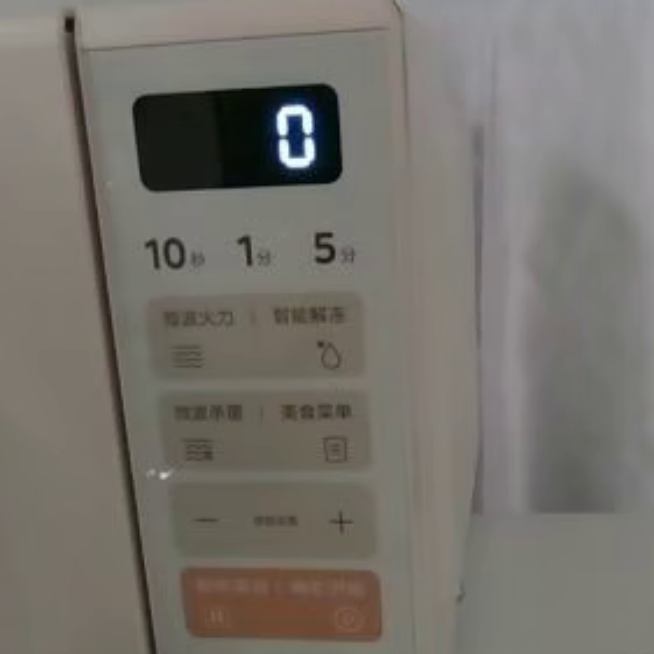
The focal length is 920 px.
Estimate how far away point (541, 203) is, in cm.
55.2
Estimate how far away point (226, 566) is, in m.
0.260
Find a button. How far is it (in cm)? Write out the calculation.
Pixel: (222, 520)
Edges: (173, 520), (373, 520)
Span in pixels = 373 - 173 = 200 px
Physical span: about 5.7 cm
Depth = focal length * physical span / span in pixels = 920 * 5.7 / 200 = 26.2 cm
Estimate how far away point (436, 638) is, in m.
0.297
